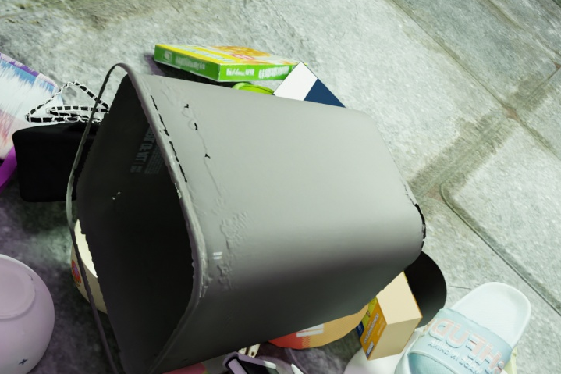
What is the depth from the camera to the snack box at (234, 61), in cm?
98.2
